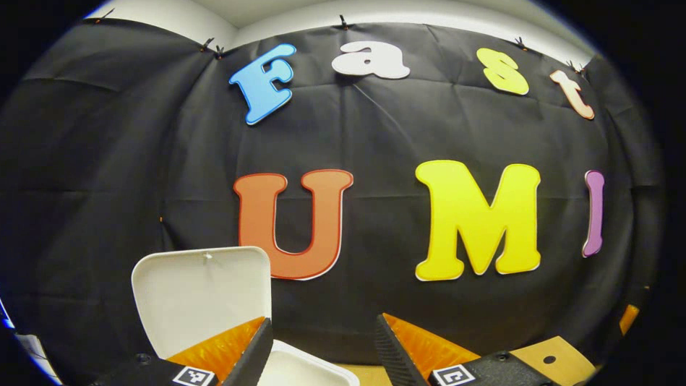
The point at (x=228, y=187) is at a depth of 55.9 cm.
Relative to the camera, the point at (x=301, y=188) sits at a depth of 53.1 cm.
From where the picture was taken, the point at (x=478, y=116) is about 50.9 cm away.
The point at (x=336, y=217) sits 50.4 cm from the camera.
